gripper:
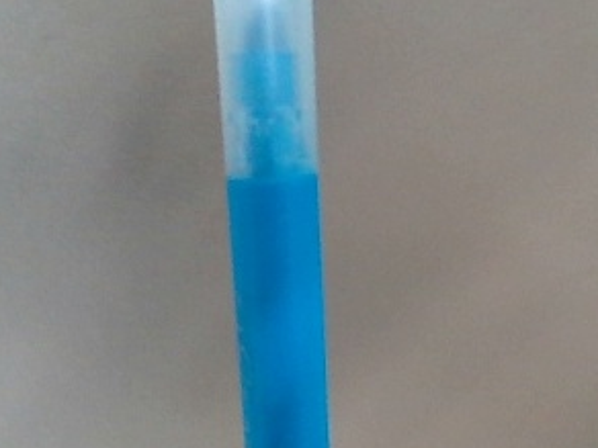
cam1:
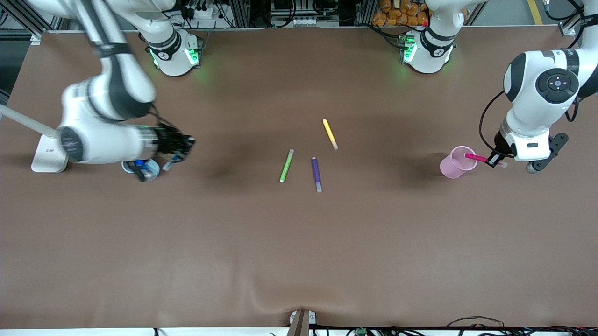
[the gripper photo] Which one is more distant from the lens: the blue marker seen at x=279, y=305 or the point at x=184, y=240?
The point at x=184, y=240
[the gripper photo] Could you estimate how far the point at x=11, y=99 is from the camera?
329 mm
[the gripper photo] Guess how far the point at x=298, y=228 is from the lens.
129 mm
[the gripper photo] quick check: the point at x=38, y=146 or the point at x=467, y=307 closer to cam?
The point at x=38, y=146
